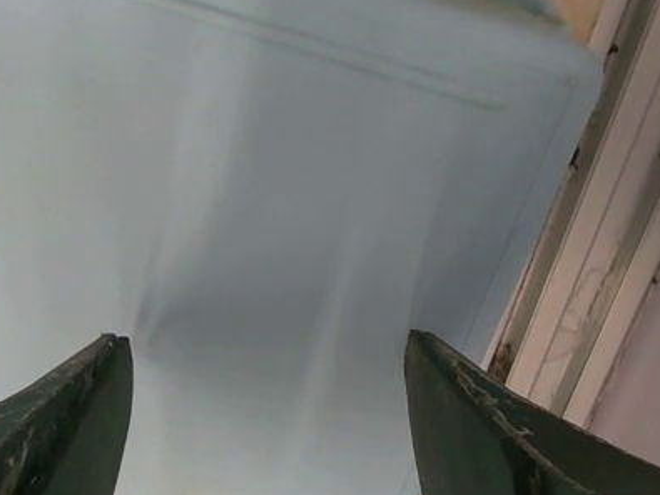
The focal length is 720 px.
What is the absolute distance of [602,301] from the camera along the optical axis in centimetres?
29.3

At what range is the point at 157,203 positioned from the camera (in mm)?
144

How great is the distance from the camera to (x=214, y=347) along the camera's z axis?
0.513 ft

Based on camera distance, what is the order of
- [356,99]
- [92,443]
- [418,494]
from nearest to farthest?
[92,443]
[356,99]
[418,494]

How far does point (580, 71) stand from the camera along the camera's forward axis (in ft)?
0.444

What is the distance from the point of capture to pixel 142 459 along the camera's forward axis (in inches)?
6.62

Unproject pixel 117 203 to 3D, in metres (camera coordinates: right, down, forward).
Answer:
(-0.043, -0.009, 0.145)

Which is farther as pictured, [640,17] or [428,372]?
[640,17]

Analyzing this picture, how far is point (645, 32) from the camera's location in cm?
23.7

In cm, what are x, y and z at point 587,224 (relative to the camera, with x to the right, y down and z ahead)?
(9.6, -0.8, 27.6)

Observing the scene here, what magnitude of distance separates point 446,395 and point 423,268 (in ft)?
0.119

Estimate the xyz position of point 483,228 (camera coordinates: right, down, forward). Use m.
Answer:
(0.030, -0.004, 0.145)

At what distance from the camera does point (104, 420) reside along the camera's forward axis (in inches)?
4.83

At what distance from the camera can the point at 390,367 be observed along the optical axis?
0.515 feet

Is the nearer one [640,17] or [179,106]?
[179,106]

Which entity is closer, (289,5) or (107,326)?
(289,5)

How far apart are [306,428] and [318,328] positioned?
2.6 cm

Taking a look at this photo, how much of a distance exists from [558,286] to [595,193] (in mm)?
39

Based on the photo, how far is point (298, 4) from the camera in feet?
0.429

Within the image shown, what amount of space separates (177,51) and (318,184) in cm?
3.7

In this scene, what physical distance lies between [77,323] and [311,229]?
0.056 m

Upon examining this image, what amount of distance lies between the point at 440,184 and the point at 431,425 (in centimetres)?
4.6

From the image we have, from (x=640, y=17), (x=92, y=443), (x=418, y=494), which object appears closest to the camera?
(x=92, y=443)
